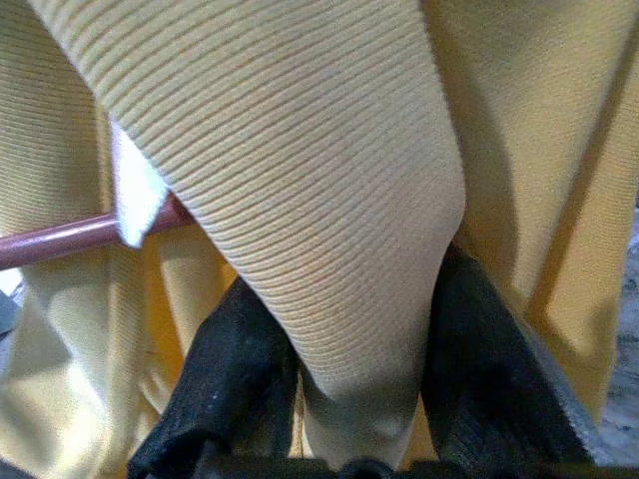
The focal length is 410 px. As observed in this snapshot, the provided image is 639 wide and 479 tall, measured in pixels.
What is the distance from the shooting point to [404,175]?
6.1 centimetres

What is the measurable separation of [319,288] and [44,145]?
0.192ft

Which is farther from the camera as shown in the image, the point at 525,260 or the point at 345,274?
the point at 525,260

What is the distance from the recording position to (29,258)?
3.17 inches

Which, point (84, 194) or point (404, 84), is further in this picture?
point (84, 194)

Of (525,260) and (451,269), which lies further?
(525,260)

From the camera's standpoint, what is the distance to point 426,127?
0.198 ft

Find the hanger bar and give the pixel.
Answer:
[60,243]

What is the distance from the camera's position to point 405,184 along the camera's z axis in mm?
62

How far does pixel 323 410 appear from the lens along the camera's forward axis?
0.08 metres

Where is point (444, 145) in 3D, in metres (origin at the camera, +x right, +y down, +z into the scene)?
(0.020, -0.014, 0.063)

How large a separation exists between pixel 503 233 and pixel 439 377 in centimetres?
4.6

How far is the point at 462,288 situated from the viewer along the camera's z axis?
6.3 cm

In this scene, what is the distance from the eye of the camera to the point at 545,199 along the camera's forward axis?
0.09 meters

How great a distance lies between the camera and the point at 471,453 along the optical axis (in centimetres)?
6.2

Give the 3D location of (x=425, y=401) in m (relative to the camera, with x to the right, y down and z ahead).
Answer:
(0.018, 0.028, 0.068)

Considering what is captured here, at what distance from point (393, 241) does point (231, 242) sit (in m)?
0.02

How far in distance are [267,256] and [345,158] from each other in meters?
0.02
